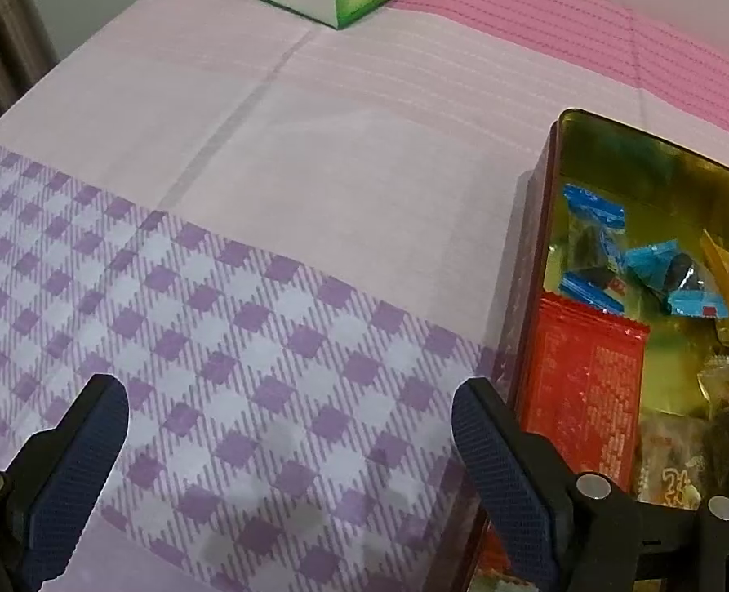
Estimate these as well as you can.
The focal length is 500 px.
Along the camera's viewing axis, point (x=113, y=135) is twenty-six centimetres out.
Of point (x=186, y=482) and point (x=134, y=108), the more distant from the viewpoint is point (x=134, y=108).
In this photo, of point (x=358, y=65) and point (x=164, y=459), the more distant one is point (x=358, y=65).
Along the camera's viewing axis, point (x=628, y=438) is seventeen centimetres out.
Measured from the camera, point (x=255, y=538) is seventeen centimetres away.
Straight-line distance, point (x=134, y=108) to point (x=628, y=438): thirty-two centimetres.
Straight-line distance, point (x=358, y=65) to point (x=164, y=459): twenty-six centimetres.
